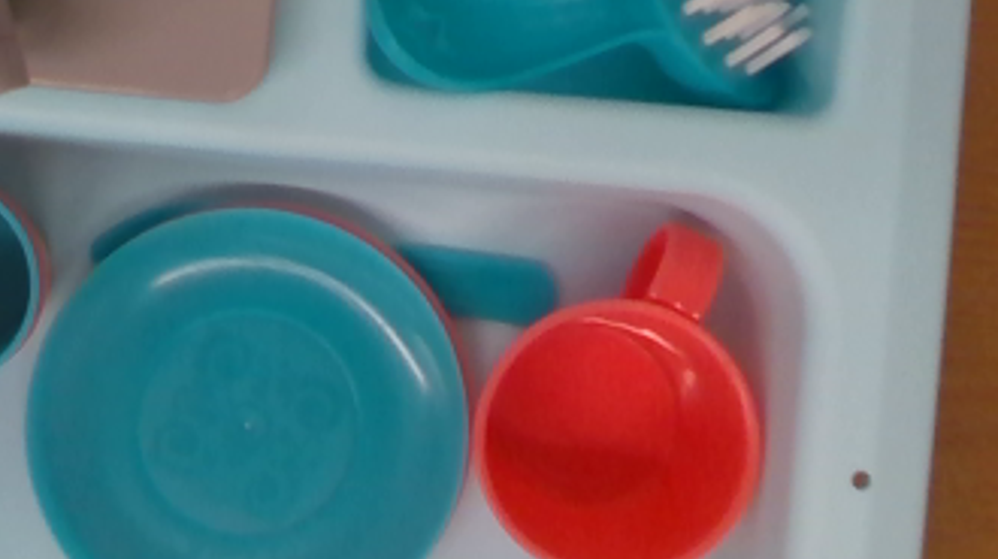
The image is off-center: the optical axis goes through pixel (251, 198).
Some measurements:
If the camera's axes are x right, y down, z forward, what are the coordinates of the red cup relative to the camera, in centimetres?
[6.5, 4.1, 32.6]

